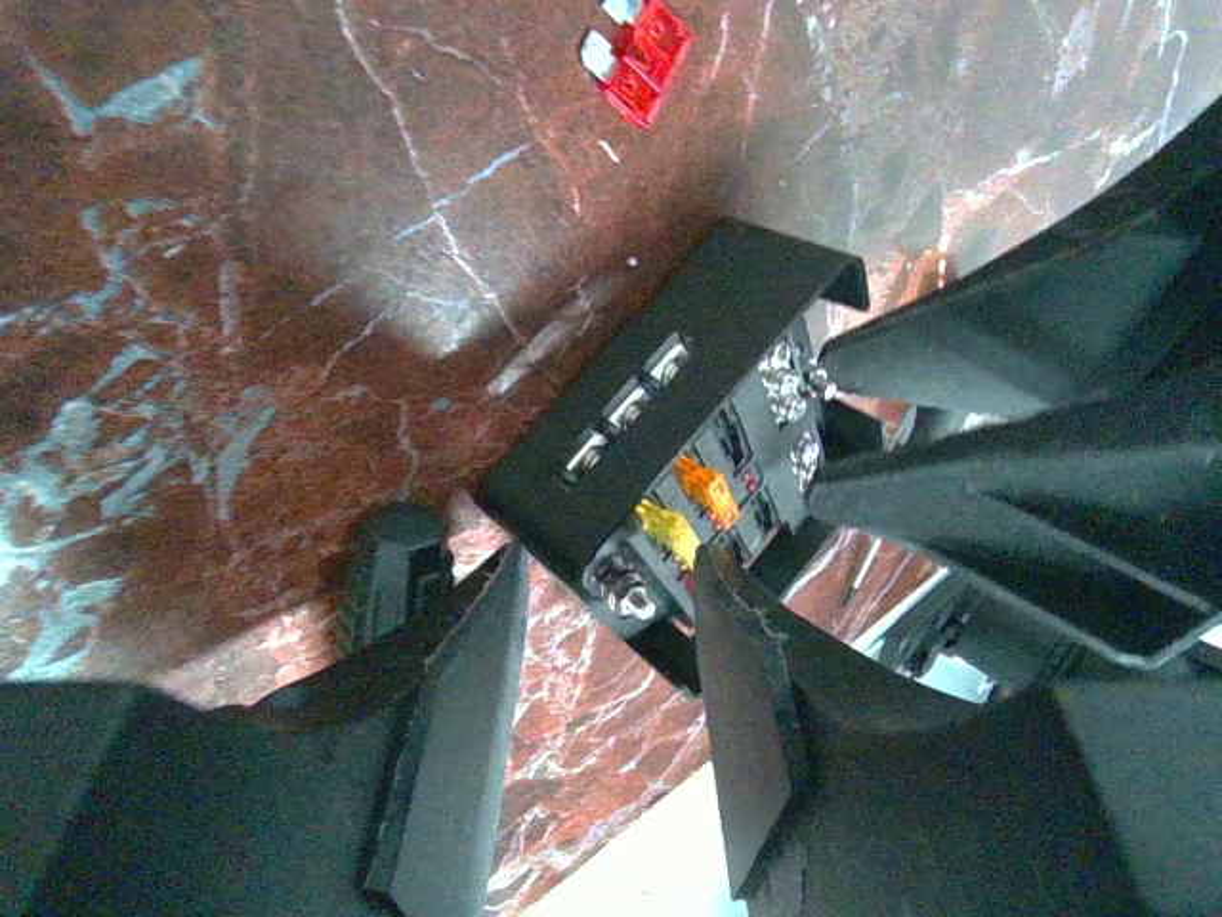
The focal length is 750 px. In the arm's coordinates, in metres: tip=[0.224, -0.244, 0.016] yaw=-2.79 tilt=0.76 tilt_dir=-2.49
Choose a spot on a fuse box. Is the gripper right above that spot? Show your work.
Fuse box: pixel (669, 430)
Going straight down, the gripper lands at: (582, 550)
Offset right in the picture: about 0.017 m
Offset up in the picture: about 0.024 m
Picture right, in the arm's axes = (cos(yaw), sin(yaw)) = (cos(-2.79), sin(-2.79)) = (-0.939, -0.344)
Picture up, in the arm's axes = (-sin(yaw), cos(yaw)) = (0.344, -0.939)
Move = offset right * picture right + offset up * picture up = 0.017 * (-0.939, -0.344) + 0.024 * (0.344, -0.939) = (-0.008, -0.028) m
Target = tip + move = (0.224, -0.244) + (-0.008, -0.028) = (0.216, -0.272) m
Length of the move = sqrt((-0.008)^2 + (-0.028)^2) = 0.029 m
Lined up (within 0.02 m)? 0.029 >= 0.02, so no
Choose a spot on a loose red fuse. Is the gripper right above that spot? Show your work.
Loose red fuse: pixel (640, 60)
Going straight down, the gripper lands at: (582, 550)
Offset right in the picture: about 0.033 m
Offset up in the picture: about 0.082 m
Picture right, in the arm's axes = (cos(yaw), sin(yaw)) = (cos(-2.79), sin(-2.79)) = (-0.939, -0.344)
Picture up, in the arm's axes = (-sin(yaw), cos(yaw)) = (0.344, -0.939)
Move = offset right * picture right + offset up * picture up = 0.033 * (-0.939, -0.344) + 0.082 * (0.344, -0.939) = (-0.003, -0.088) m
Target = tip + move = (0.224, -0.244) + (-0.003, -0.088) = (0.221, -0.332) m
Length of the move = sqrt((-0.003)^2 + (-0.088)^2) = 0.088 m
Lined up (within 0.02 m)? 0.088 >= 0.02, so no
